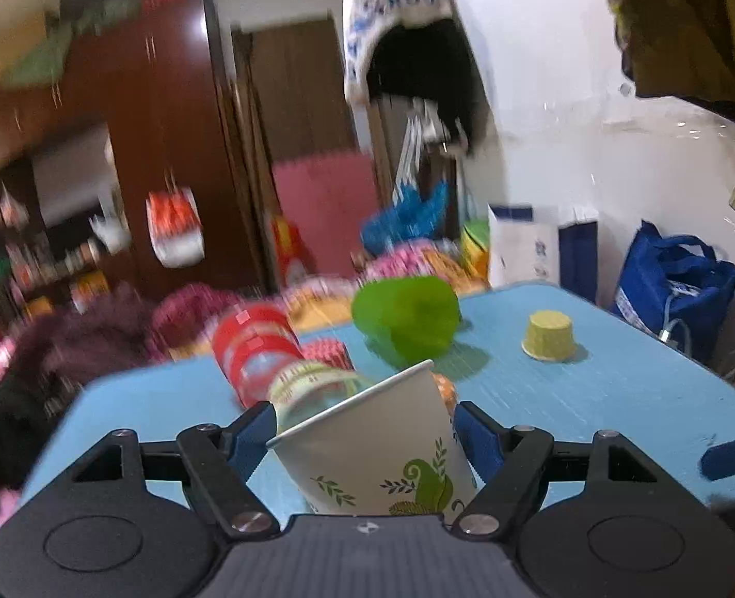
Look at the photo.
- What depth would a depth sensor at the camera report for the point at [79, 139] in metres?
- 2.199 m.
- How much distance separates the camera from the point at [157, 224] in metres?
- 2.079 m.
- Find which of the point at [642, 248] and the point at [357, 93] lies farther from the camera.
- The point at [357, 93].
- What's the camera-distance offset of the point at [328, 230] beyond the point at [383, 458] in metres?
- 2.597 m.
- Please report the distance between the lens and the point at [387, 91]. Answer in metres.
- 1.162 m.
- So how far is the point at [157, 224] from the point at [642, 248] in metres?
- 2.360 m.
